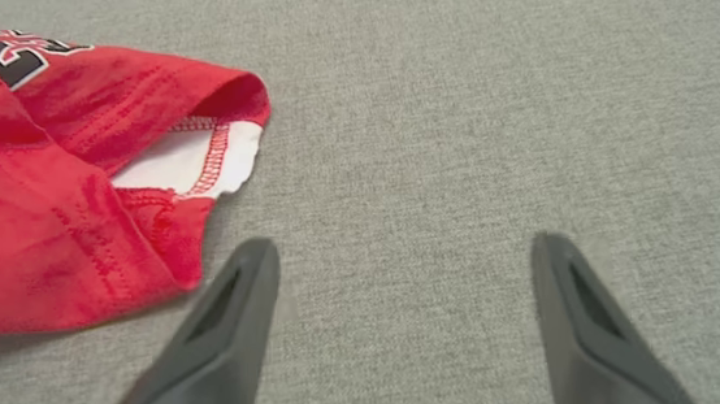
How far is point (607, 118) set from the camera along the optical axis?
204 millimetres

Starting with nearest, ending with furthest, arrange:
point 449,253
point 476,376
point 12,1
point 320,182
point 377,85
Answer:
point 476,376, point 449,253, point 320,182, point 377,85, point 12,1

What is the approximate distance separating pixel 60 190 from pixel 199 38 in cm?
11.5

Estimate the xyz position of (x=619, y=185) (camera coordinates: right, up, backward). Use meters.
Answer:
(0.075, 0.005, -0.183)

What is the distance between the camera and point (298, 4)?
0.282 meters

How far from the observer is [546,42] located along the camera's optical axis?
0.777 feet

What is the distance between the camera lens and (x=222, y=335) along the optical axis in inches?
3.49

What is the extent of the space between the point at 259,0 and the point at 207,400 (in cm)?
23.9

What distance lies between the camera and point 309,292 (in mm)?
173

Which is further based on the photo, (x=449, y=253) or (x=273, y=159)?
(x=273, y=159)

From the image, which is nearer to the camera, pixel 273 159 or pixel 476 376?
pixel 476 376

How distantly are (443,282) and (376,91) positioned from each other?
0.283 feet

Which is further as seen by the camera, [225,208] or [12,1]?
[12,1]

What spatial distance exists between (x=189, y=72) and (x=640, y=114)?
0.145m

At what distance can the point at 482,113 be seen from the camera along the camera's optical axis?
21.3 centimetres

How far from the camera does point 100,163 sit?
0.202 m

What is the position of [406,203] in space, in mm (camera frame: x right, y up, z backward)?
(14, 0, -189)

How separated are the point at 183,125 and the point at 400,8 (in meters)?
0.105

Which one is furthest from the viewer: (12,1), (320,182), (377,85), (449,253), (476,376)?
(12,1)

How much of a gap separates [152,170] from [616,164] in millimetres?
145

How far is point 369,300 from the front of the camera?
0.553ft

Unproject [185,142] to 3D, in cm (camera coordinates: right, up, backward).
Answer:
(-5.9, 2.0, -21.6)

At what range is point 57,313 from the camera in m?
0.173
